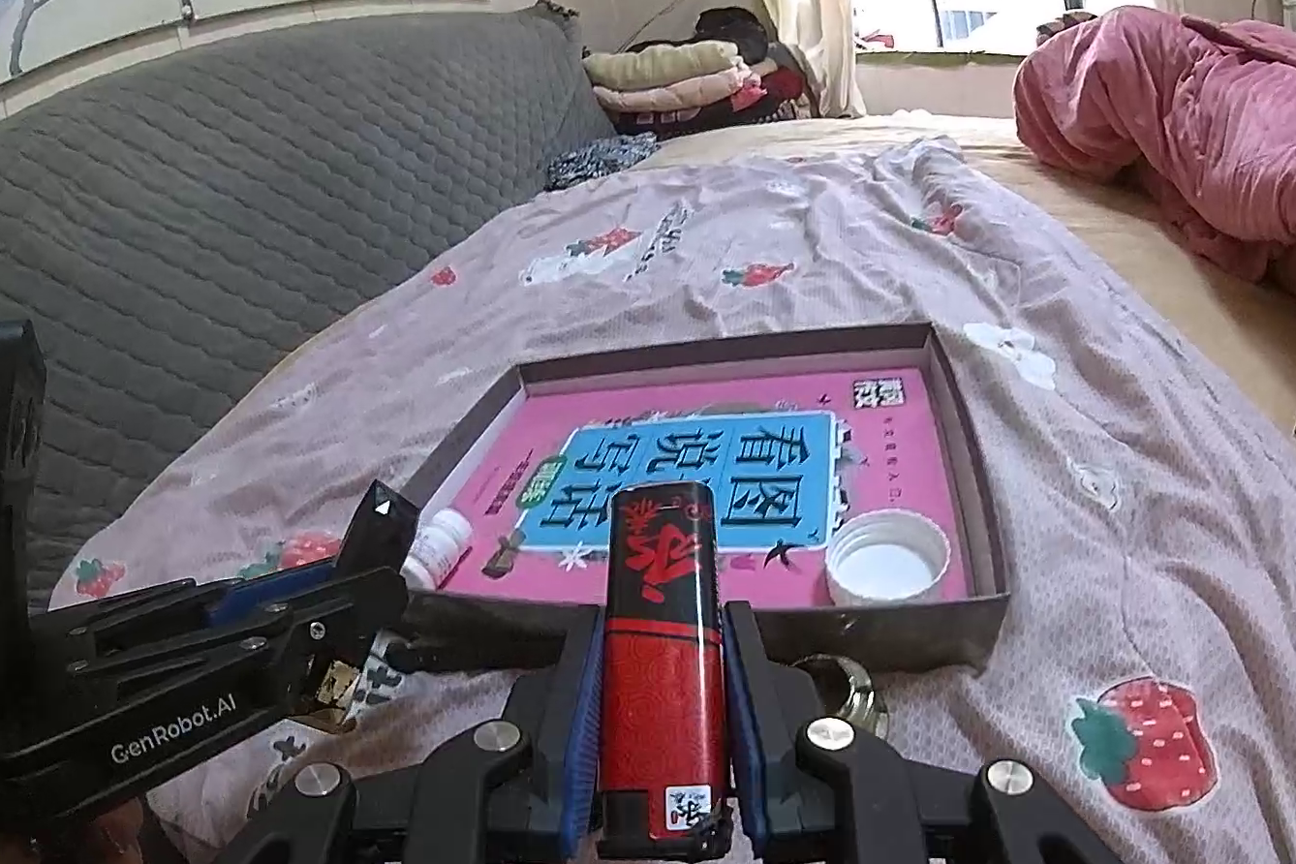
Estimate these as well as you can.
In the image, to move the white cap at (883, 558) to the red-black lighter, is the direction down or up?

down

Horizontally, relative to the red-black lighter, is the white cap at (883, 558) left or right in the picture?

right

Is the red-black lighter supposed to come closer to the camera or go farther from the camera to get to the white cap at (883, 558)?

farther

